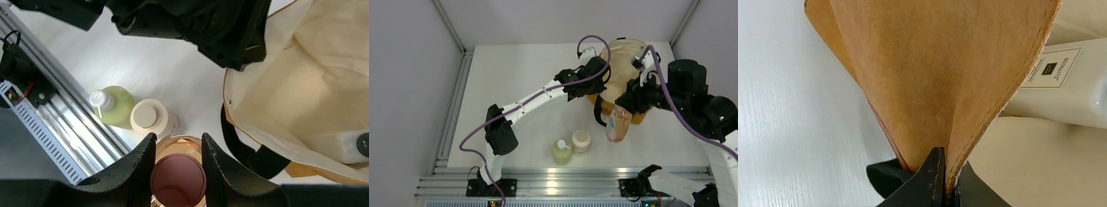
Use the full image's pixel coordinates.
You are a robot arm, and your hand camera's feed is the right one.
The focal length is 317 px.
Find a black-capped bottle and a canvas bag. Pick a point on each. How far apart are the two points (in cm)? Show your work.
Black-capped bottle: at (1087, 87), depth ≈ 26.0 cm
Canvas bag: at (949, 26), depth ≈ 13.1 cm
Gap across the image ≈ 11.6 cm
Depth gap = 26.0 - 13.1 = 12.9 cm
Distance = sqrt(gap across the image^2 + depth gap^2) = sqrt(11.6^2 + 12.9^2) = 17.3 cm
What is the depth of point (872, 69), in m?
0.17
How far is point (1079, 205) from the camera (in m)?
0.24
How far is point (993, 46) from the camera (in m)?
0.11
